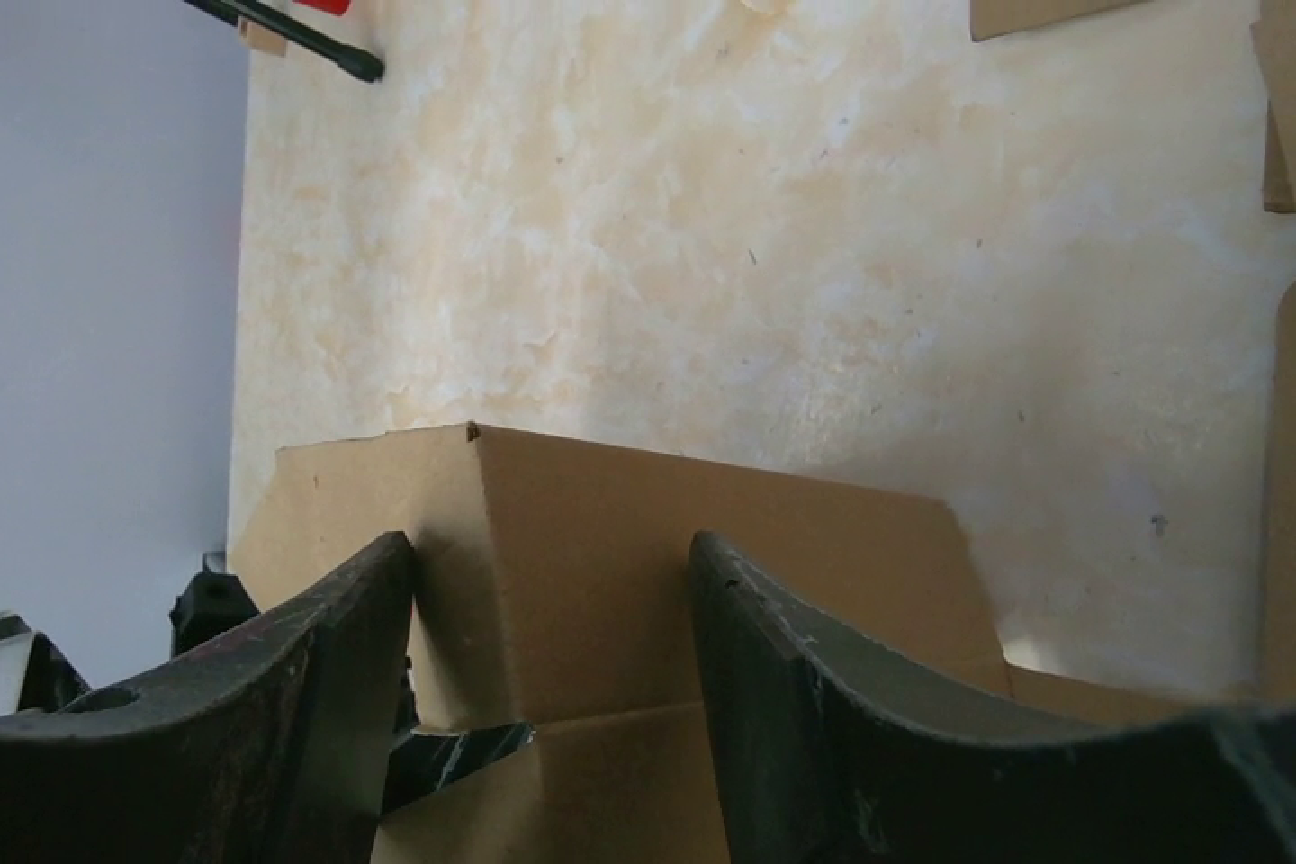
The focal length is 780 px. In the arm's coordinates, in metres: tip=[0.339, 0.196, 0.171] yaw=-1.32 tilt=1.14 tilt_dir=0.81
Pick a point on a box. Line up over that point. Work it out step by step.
Box: pixel (548, 521)
Where the gripper would land: (552, 544)
Error right in the image ≈ 0.011 m
Error up in the image ≈ 0.006 m
Image right, in the arm's axes = (cos(yaw), sin(yaw)) = (cos(-1.32), sin(-1.32)) = (0.248, -0.969)
Image up, in the arm's axes = (-sin(yaw), cos(yaw)) = (0.969, 0.248)
Move = error right × image right + error up × image up = 0.011 × (0.248, -0.969) + 0.006 × (0.969, 0.248) = (0.009, -0.009) m
Goal = tip + move = (0.339, 0.196) + (0.009, -0.009) = (0.348, 0.187) m
Distance to move = √(0.009² + (-0.009)²) = 0.013 m
Lined up before moving (within 0.02 m)? 0.013 < 0.02, so yes
